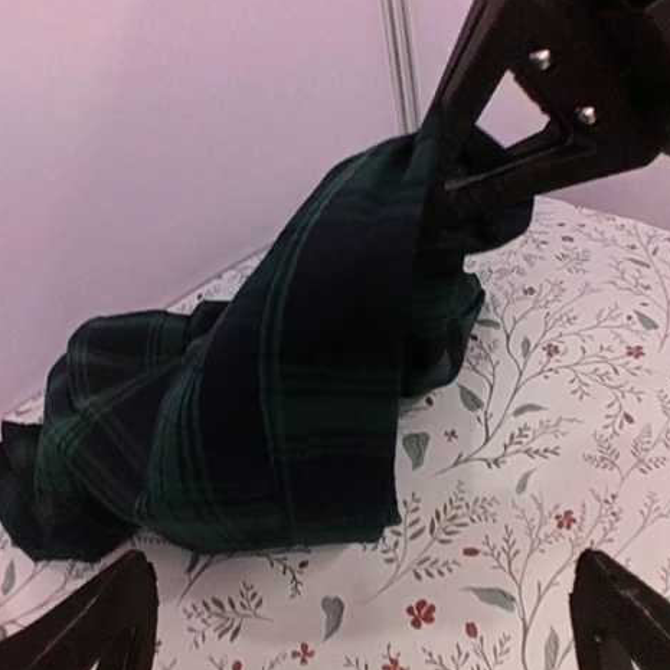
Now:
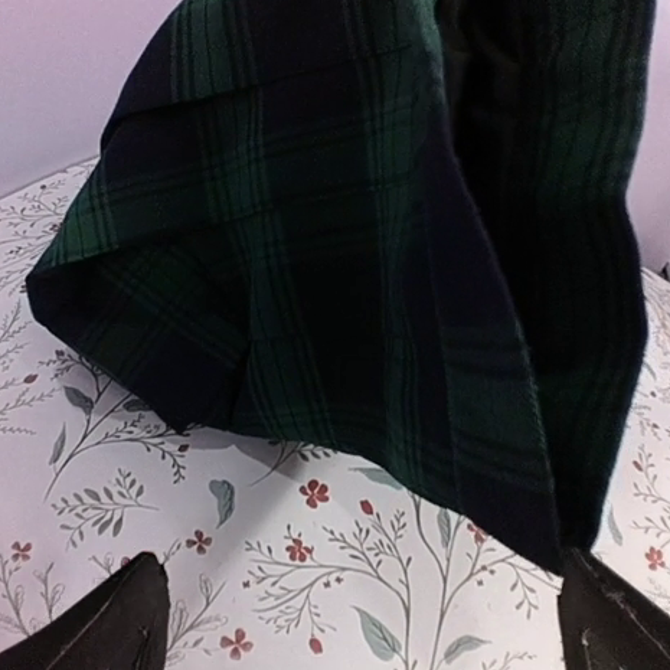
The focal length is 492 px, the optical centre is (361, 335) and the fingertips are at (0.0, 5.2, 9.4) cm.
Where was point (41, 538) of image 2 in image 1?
[170, 636]
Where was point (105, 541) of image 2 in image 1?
[223, 645]
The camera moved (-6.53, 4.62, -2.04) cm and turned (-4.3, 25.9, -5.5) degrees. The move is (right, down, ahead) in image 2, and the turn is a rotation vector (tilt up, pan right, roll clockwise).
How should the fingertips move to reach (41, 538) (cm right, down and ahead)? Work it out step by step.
In image 1: (170, 636)
Lens distortion: significant, but it mostly cancels in the depth
Corrected for the turn = (170, 636) rotated by (4.3, -25.9, 5.5) degrees = (-189, 649)
Shift in x = -189 − 41 = -230 px
Pixels from centre = -189 − 361 = -550 px
Depth = (focal length × move right − pixels from centre × move ahead) ÷ shift = (492 × (-6.53) − (-550) × (-2.04)) ÷ (-230) = (-3212.76 − 1122) ÷ (-230) = -4334.76 ÷ (-230) = 18.8 cm
Right of the camera ≈ -15.4 cm
Down from the camera ≈ 9.8 cm
Offset = (right, down, depth) − fingertips = (-15.4, 9.8, 18.8) − (0.0, 5.2, 9.4) = (-15.4, 4.6, 9.4) cm
Would closing now pinch that exact spot? no
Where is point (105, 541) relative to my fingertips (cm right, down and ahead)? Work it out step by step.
In image 1: (223, 645)
Lens distortion: significant, but it mostly cancels in the depth
Corrected for the turn = (223, 645) rotated by (4.3, -25.9, 5.5) degrees = (-98, 647)
Shift in x = -98 − 105 = -203 px
Pixels from centre = -98 − 361 = -459 px
Depth = (focal length × move right − pixels from centre × move ahead) ÷ shift = (492 × (-6.53) − (-459) × (-2.04)) ÷ (-203) = (-3212.76 − 936.36) ÷ (-203) = -4149.12 ÷ (-203) = 20.4 cm
Right of the camera ≈ -12.5 cm
Down from the camera ≈ 10.1 cm
Offset = (right, down, depth) − fingertips = (-12.5, 10.1, 20.4) − (0.0, 5.2, 9.4) = (-12.5, 4.9, 11.0) cm
Would closing now pinch that exact spot? no
